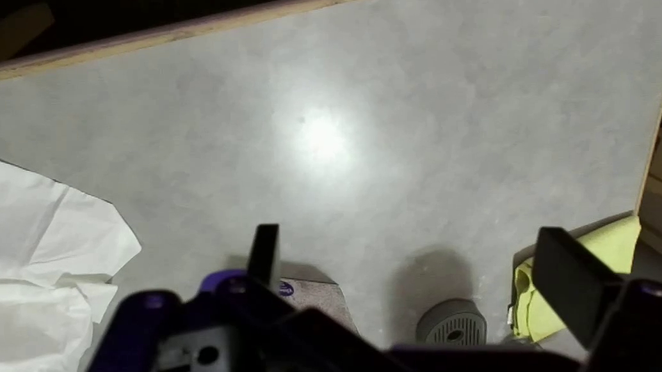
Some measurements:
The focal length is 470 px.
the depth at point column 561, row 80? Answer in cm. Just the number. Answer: 57.9
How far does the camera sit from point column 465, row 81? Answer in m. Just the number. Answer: 0.547
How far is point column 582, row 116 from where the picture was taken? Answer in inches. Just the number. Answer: 24.2
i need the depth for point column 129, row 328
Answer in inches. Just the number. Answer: 3.8
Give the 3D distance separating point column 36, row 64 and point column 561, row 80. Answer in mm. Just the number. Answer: 573
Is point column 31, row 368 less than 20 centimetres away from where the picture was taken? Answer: no
